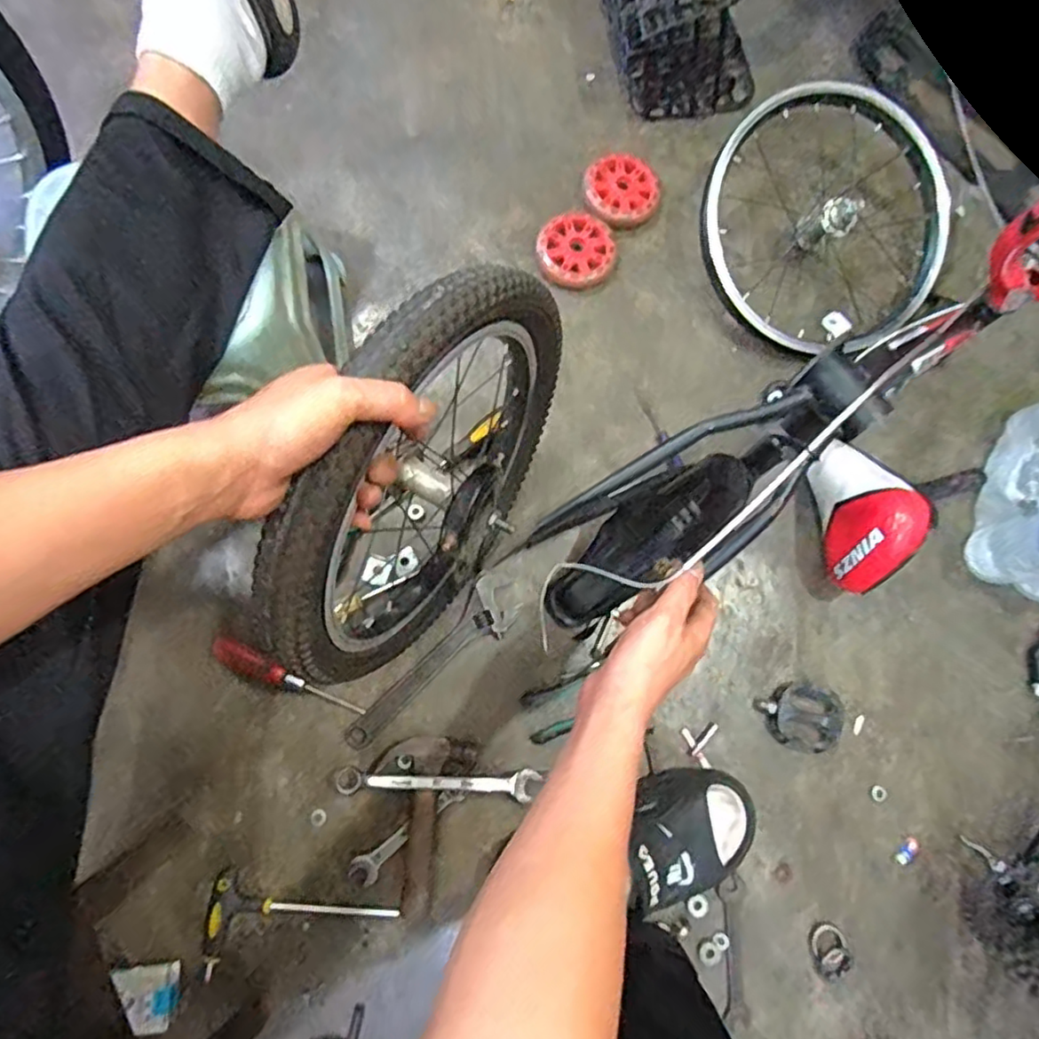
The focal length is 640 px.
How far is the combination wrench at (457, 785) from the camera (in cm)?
67.9
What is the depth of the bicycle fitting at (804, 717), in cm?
72.6
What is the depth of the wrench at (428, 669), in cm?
72.0
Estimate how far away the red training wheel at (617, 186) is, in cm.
84.7
